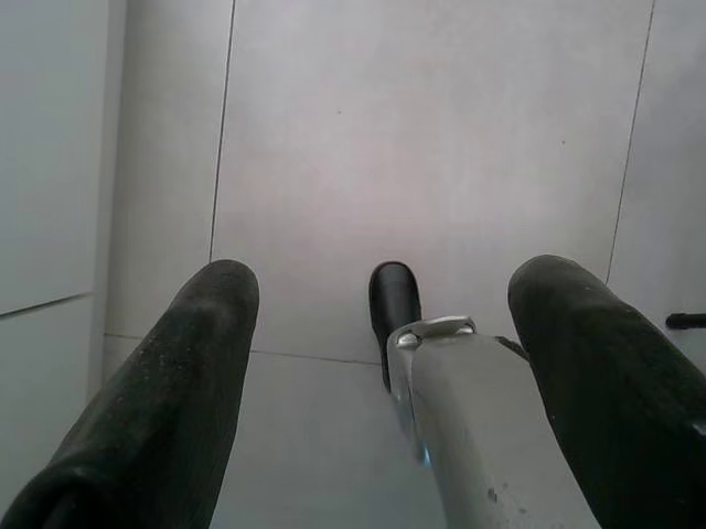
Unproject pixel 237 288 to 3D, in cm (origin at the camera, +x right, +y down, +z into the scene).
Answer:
(-2.4, 0.5, 9.0)

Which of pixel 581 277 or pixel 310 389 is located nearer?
pixel 581 277

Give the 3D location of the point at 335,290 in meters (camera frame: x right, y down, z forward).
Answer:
(-0.029, 0.038, 0.636)

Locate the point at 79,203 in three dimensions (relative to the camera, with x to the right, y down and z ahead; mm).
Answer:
(-306, -67, 495)

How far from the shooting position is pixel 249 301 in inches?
3.77

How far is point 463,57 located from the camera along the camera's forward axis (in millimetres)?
606

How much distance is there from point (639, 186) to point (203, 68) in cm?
62.8

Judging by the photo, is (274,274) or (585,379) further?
(274,274)

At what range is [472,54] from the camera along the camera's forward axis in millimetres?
606

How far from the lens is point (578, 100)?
61.8cm

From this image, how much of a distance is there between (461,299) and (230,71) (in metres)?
0.448

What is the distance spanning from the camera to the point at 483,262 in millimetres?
637

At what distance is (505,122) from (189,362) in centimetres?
63.3

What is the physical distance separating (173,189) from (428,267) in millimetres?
370

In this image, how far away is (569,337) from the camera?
0.255 feet

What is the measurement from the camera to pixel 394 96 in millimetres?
608

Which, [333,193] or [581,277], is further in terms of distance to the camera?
[333,193]

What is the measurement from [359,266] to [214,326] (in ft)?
1.839

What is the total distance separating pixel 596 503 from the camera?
0.073 m

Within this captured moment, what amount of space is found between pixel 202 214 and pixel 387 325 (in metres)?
0.298

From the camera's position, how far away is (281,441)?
653mm
